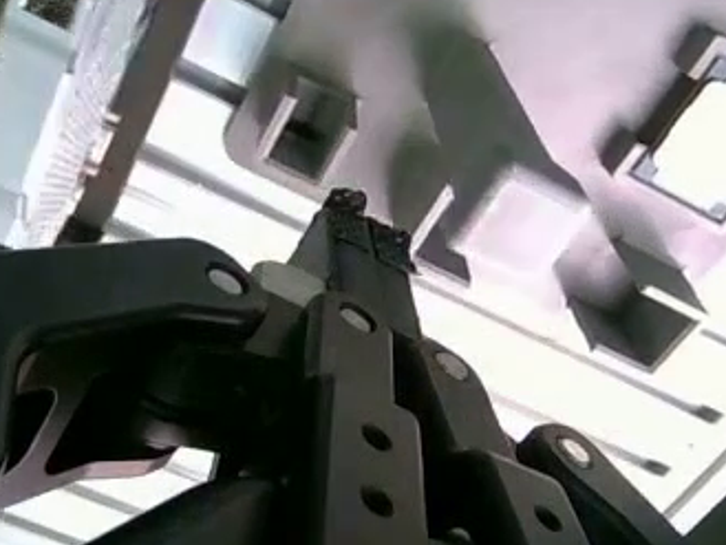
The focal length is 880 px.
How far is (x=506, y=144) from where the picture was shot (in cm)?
24.0

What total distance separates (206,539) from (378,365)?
3.9 centimetres

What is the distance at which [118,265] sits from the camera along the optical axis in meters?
0.104

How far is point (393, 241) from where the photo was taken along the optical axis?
0.162 metres

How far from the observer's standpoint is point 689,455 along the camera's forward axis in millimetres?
463

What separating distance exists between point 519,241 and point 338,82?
0.147 metres

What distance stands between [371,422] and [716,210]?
31.5 centimetres

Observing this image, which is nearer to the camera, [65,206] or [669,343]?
[65,206]

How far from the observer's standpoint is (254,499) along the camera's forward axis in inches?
3.35

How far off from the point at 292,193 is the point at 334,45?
67 mm

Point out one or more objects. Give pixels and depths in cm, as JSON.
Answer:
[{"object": "cpu", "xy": [724, 144], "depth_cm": 35.7}]

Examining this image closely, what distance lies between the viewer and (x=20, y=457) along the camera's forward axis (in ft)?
0.298

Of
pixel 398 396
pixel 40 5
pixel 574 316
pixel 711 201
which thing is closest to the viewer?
pixel 398 396

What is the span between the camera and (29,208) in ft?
0.684

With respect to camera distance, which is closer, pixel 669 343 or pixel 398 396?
pixel 398 396

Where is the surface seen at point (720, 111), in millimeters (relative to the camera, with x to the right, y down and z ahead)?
(136, -61, 350)

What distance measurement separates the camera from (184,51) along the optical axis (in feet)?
1.150

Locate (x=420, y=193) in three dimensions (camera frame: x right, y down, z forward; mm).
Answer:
(22, -32, 357)
